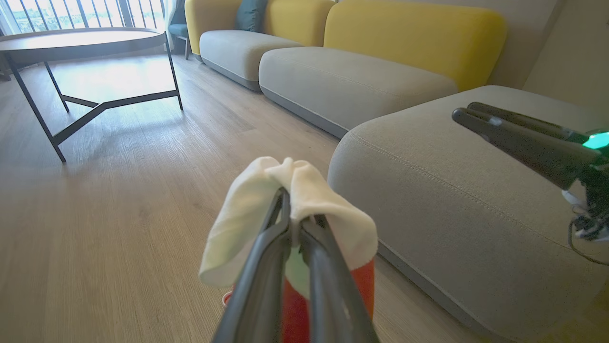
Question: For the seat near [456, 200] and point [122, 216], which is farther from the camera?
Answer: point [122, 216]

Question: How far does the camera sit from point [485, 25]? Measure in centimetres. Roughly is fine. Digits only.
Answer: 102

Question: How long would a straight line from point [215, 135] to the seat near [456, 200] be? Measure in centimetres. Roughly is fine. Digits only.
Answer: 115

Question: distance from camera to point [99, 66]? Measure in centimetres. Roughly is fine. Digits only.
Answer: 221

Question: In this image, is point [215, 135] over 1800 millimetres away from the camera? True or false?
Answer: false

